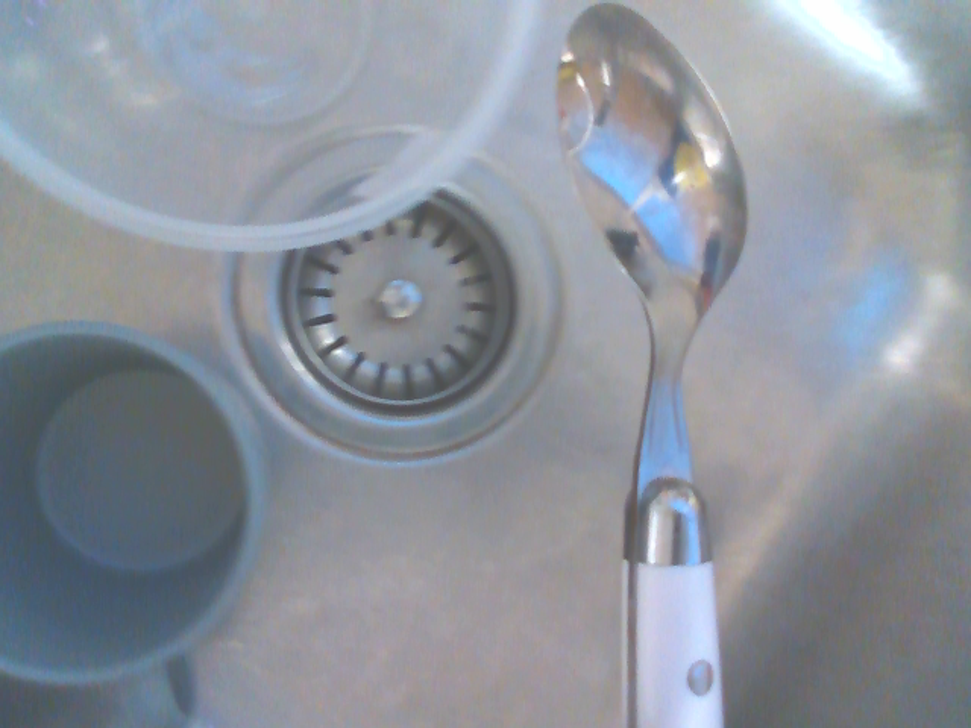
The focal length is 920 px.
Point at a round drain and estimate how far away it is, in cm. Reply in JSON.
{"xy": [399, 307], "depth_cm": 32.1}
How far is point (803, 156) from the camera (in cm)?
32.7
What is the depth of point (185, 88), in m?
0.306
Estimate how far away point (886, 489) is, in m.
0.322
